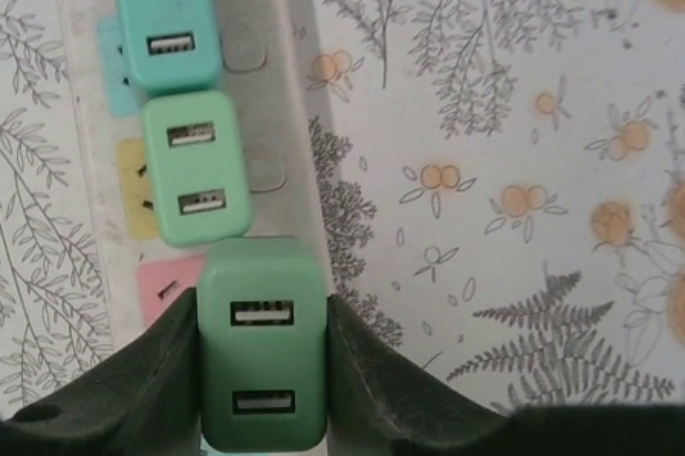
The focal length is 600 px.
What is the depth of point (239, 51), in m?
0.21
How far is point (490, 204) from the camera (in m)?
0.25
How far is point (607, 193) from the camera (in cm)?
25.2
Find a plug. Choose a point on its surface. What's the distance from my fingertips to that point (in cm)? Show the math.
Where the fingertips would meet: pixel (265, 306), depth ≈ 14.9 cm
Plug: pixel (260, 285), depth ≈ 11.8 cm
Ahead = object depth − fingertip depth = 11.8 − 14.9 = -3.1 cm
Right of the fingertips ≈ -0.1 cm
Down from the fingertips ≈ -0.8 cm
Distance = √(ahead² + right² + down²) = √((-3.1)² + (-0.1)² + (-0.8)²) = 3.2 cm
